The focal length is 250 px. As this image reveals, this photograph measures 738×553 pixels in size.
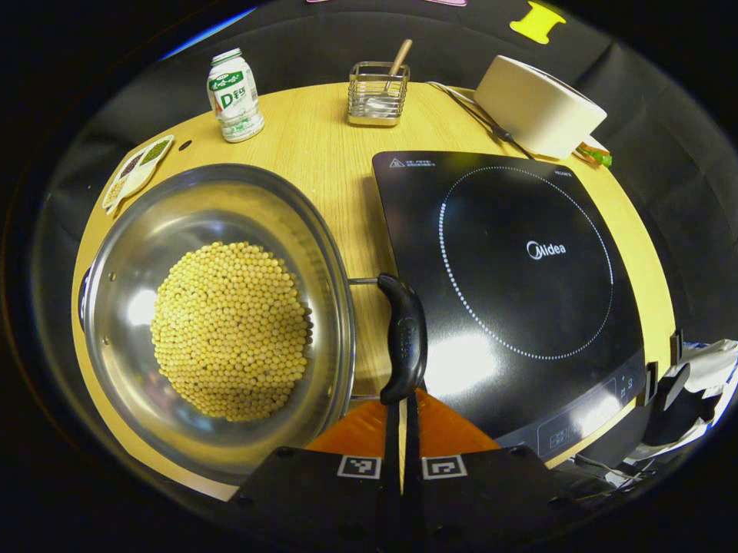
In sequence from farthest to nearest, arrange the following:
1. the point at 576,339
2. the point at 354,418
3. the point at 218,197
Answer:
the point at 218,197, the point at 576,339, the point at 354,418

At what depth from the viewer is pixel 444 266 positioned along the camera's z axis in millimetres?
160

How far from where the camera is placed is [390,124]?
28.5 centimetres

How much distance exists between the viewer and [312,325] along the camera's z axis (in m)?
0.185

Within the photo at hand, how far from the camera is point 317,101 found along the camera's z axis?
1.056 feet

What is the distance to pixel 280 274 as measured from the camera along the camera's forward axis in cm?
19.7

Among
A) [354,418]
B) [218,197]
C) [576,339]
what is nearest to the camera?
[354,418]

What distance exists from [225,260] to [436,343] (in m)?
0.194

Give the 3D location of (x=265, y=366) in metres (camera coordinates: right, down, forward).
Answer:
(-0.085, 0.080, 0.173)

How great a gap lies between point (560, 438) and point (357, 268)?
0.258 metres

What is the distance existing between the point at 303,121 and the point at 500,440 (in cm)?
48.3

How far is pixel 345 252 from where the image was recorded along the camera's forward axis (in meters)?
0.227

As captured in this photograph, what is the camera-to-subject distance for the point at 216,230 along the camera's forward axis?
0.660 ft

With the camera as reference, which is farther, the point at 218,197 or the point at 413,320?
the point at 218,197

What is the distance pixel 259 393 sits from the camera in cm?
16.5

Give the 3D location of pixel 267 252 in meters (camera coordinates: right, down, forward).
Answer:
(-0.090, -0.024, 0.203)

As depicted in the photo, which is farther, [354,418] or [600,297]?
[600,297]

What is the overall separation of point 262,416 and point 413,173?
0.258 m

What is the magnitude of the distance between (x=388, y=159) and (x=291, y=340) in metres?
0.190

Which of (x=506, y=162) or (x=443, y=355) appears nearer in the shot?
(x=443, y=355)

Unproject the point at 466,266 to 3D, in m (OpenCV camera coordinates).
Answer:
(0.067, -0.008, 0.160)

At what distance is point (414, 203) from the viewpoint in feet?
0.579

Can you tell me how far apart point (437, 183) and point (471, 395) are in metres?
0.182
